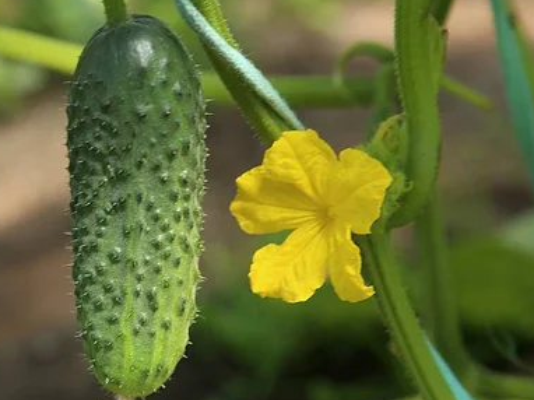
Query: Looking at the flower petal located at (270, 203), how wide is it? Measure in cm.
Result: approx. 1.3 centimeters
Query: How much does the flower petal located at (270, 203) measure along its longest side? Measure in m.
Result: approx. 0.020 meters
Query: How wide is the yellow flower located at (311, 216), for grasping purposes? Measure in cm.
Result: approx. 4.1 centimeters
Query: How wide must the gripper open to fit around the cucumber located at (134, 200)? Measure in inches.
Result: approx. 1.3 inches
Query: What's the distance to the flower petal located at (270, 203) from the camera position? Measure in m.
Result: approx. 0.384 meters
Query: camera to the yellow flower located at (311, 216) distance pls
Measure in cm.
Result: approx. 38.6 centimeters
